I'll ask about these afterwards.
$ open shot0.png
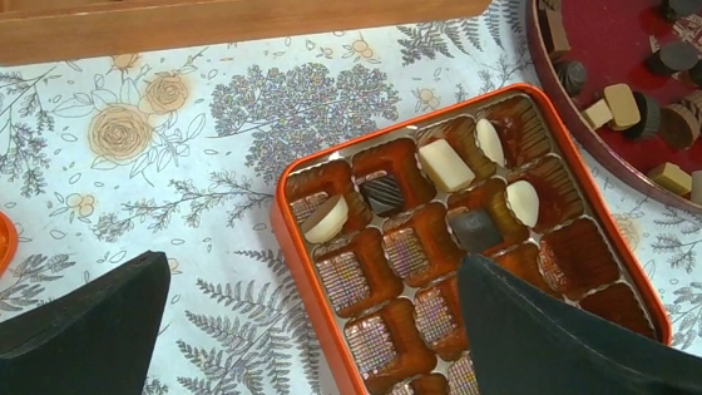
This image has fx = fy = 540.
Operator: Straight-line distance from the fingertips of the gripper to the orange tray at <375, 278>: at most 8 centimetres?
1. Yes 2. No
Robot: 2
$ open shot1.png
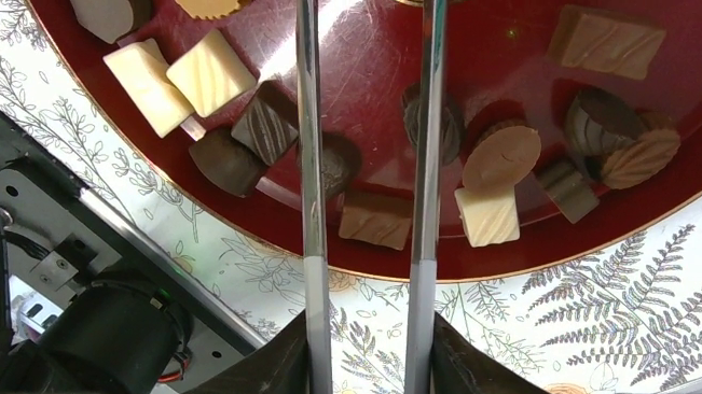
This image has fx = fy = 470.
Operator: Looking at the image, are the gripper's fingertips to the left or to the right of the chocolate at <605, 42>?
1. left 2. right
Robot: 1
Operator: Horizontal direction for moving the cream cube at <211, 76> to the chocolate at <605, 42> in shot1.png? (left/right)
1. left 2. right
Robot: 2
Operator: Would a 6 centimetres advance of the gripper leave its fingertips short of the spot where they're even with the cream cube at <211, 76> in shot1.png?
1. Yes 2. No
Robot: 1
